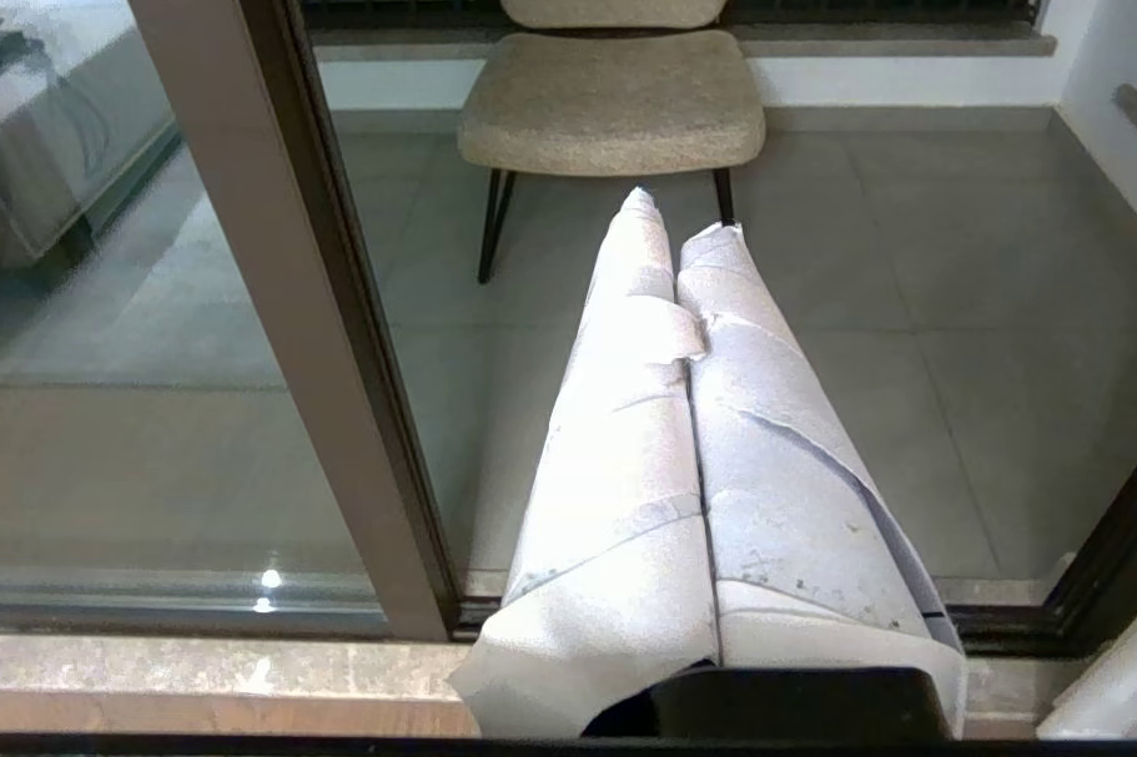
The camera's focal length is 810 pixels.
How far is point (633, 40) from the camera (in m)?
1.930
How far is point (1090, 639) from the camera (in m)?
1.122
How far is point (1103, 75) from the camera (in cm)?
197.7
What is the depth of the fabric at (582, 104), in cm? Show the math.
Physical size ≈ 60.9 cm
Edges: (464, 106), (760, 102)
Size in pixels = sqrt((760 - 464)^2 + (106 - 102)^2) = 296 px
Depth = focal length * physical size / size in pixels = 810 * 60.9 / 296 = 166.7 cm
